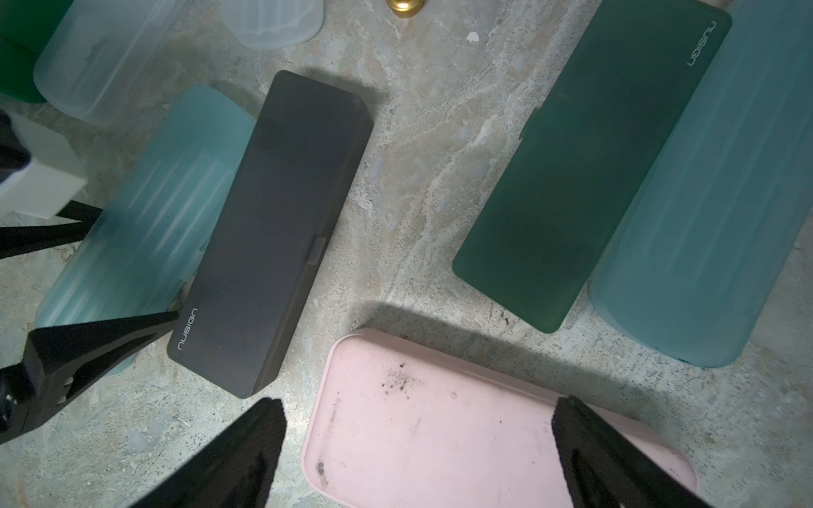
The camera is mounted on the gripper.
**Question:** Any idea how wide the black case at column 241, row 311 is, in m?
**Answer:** 0.077

